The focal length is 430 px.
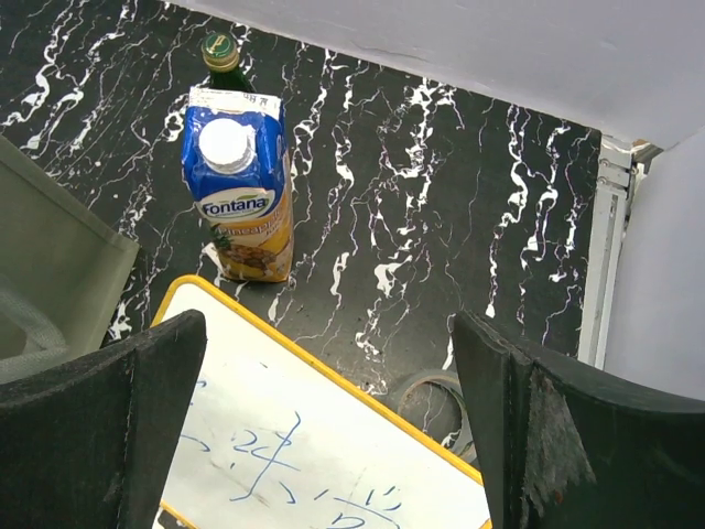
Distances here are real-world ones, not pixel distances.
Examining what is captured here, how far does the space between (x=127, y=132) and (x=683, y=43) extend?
632 mm

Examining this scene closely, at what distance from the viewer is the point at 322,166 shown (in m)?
0.531

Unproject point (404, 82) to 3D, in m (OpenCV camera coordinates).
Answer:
(0.069, -0.251, 0.580)

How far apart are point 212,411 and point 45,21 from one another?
559 mm

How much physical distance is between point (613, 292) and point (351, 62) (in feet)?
1.476

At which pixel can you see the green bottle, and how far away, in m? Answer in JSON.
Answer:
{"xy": [220, 55], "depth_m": 0.343}

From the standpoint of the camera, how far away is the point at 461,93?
22.99 inches

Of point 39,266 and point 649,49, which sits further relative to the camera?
point 649,49

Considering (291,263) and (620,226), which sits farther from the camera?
(620,226)

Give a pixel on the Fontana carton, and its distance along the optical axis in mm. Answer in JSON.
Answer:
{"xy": [242, 187], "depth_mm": 280}

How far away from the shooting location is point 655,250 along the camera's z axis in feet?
1.702

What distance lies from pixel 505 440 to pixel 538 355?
0.023 m

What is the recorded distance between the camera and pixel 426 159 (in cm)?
54.8

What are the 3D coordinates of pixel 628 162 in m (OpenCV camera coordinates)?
(0.382, -0.147, 0.596)

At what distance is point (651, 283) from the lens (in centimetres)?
50.1

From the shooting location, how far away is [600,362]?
0.498 metres

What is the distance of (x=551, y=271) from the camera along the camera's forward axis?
0.518 meters

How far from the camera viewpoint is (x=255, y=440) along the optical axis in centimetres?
34.5

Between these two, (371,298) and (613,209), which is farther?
(613,209)
